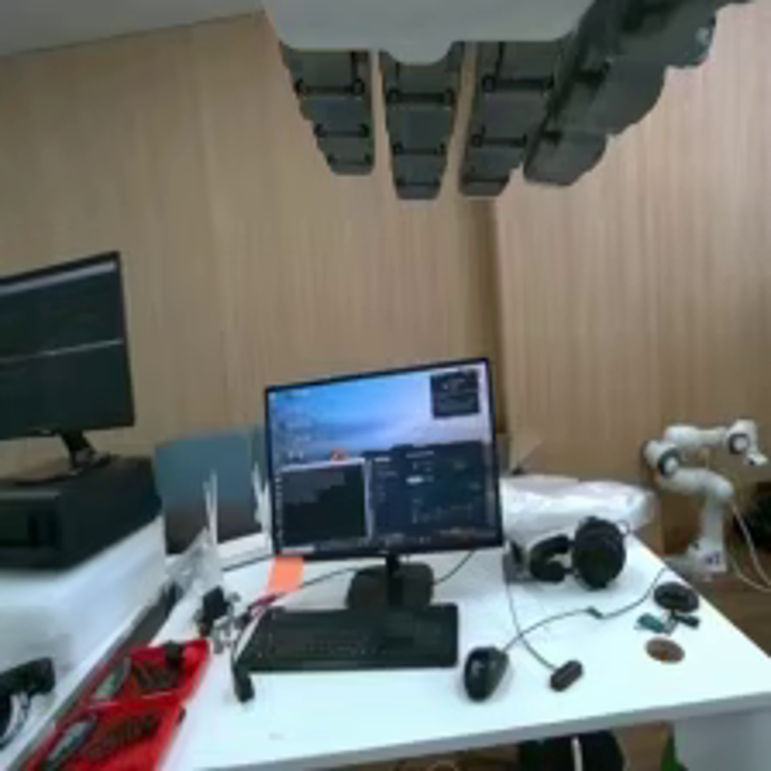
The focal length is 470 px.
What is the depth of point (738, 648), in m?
0.806
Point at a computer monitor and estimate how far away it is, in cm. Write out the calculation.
Location: (404, 462)
Edge pixels: (273, 489), (497, 475)
Apparent span = sqrt((497 - 273)^2 + (489 - 475)^2) = 224 px
Actual span ≈ 52.6 cm
Depth = focal length * actual span / apparent span = 470 * 52.6 / 224 = 110.4 cm
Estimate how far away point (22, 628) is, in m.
0.975
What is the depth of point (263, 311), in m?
2.806
